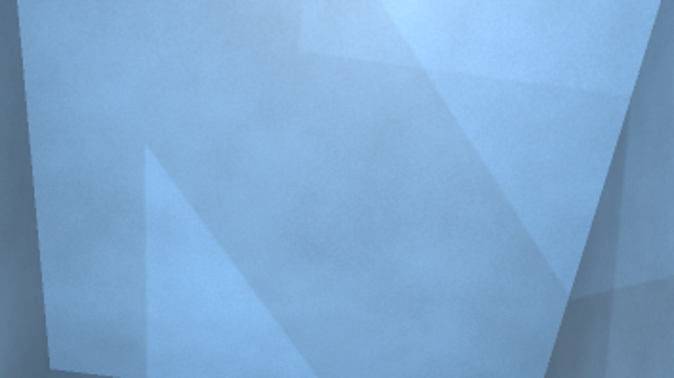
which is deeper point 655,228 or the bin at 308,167 The bin at 308,167, it's more distant.
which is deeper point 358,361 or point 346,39 Point 358,361, it's more distant.
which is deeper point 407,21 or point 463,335 Point 463,335, it's more distant.
